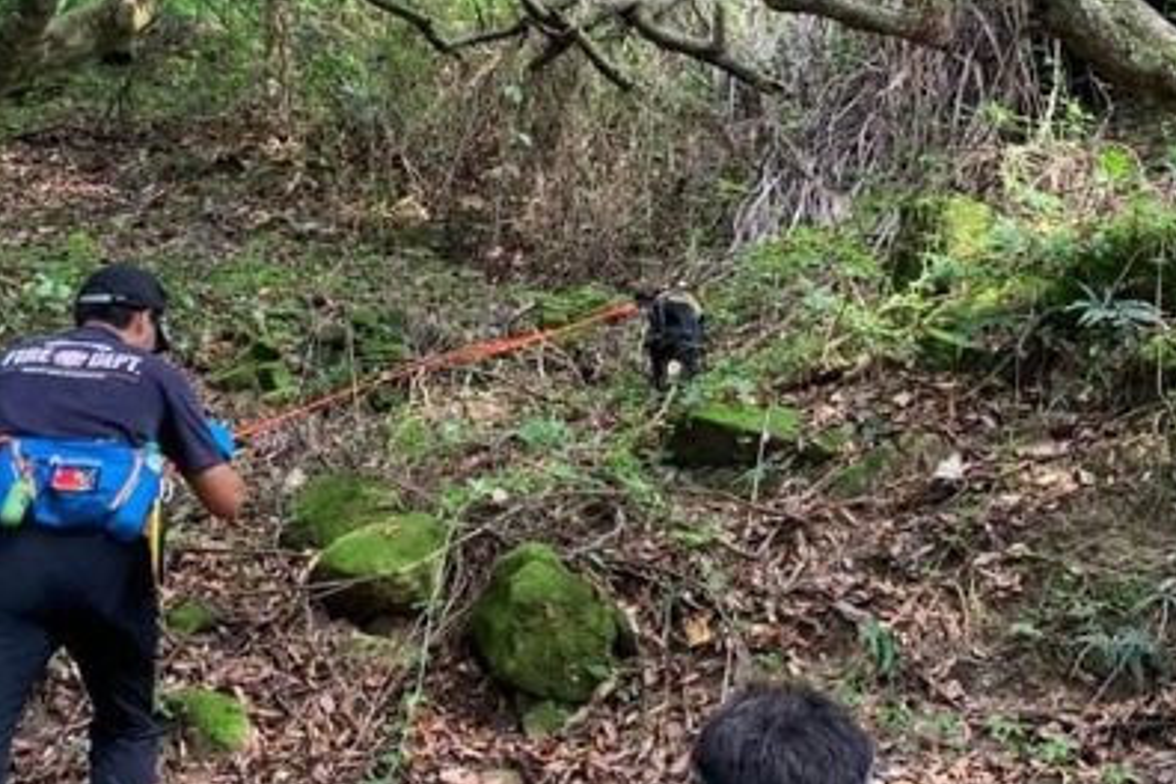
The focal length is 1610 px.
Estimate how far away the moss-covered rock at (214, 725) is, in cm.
485.2
